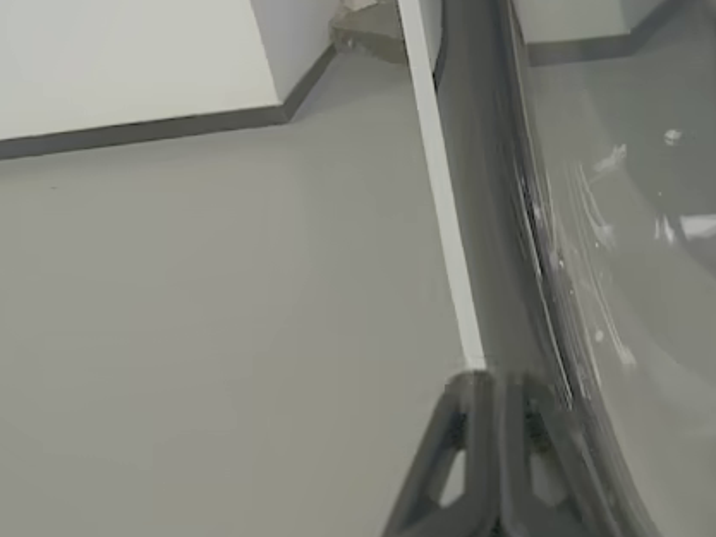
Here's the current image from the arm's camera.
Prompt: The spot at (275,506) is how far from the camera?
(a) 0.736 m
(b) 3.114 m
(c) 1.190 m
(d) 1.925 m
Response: a

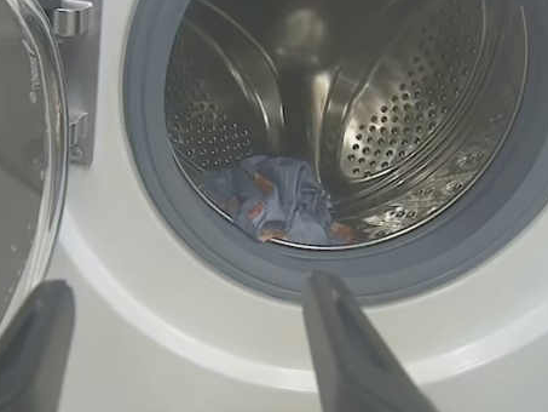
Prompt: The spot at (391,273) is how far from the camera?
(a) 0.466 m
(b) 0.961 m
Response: a

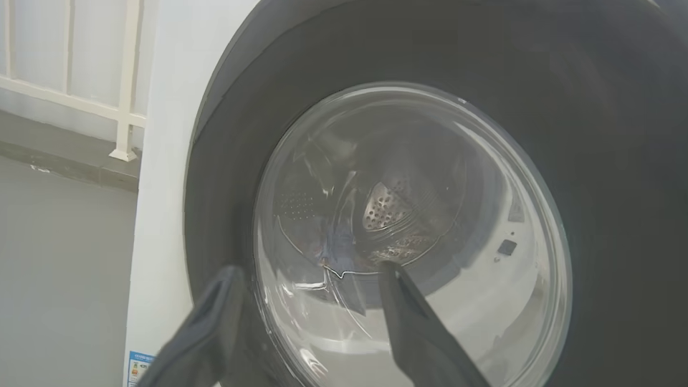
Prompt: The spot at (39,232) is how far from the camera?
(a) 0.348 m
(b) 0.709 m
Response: b

